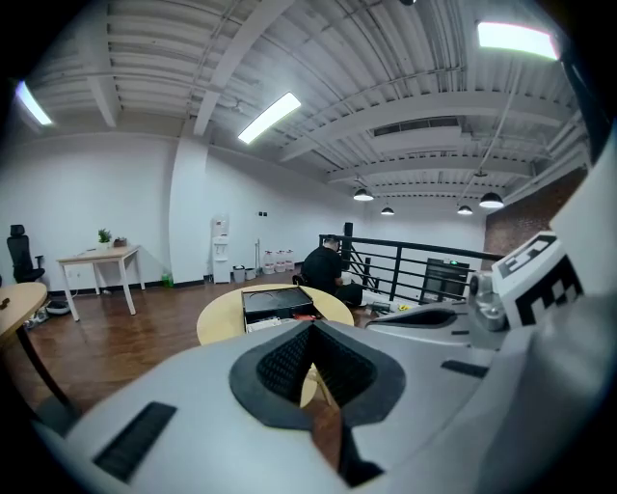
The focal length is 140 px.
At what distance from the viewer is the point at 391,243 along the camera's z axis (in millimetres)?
1809

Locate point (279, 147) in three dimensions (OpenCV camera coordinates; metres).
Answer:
(-0.732, -2.363, 2.929)

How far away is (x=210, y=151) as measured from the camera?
2.102 m

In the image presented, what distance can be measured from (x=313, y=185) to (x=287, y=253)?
6.991 ft

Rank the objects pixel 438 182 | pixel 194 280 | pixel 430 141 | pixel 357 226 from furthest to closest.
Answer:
pixel 357 226 → pixel 438 182 → pixel 194 280 → pixel 430 141

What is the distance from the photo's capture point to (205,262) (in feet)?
7.799

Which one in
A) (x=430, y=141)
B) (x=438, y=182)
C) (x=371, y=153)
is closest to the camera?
(x=430, y=141)

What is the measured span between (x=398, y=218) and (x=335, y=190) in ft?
9.432

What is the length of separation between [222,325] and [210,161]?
300.2 centimetres

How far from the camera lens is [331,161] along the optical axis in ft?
11.614

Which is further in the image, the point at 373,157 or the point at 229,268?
the point at 373,157

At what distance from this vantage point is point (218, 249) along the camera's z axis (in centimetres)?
232.0

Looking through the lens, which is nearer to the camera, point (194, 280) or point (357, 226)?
point (194, 280)

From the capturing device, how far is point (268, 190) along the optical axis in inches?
123.33

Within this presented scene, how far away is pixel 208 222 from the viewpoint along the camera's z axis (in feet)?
7.695

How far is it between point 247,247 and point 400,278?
5050 millimetres

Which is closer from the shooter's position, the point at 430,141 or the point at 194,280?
the point at 430,141

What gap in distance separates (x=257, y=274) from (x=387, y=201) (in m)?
5.624

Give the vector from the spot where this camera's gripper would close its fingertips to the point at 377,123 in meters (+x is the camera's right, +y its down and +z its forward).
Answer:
(0.934, -1.825, 1.465)

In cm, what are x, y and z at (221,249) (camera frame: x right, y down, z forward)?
(-158.7, 0.5, 234.9)

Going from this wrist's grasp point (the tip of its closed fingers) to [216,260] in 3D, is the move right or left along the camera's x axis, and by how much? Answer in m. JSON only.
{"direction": "left", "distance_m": 1.673}

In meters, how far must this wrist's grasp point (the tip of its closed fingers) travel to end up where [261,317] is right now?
0.381

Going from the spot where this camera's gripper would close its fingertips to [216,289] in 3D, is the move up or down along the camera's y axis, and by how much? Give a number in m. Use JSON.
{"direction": "down", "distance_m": 0.628}

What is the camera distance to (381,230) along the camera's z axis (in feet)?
18.977

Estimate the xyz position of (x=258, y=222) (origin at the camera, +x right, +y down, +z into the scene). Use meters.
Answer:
(-1.145, -0.591, 3.082)

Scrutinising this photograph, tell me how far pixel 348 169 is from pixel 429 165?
2083 mm

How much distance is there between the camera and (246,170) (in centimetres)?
268.4
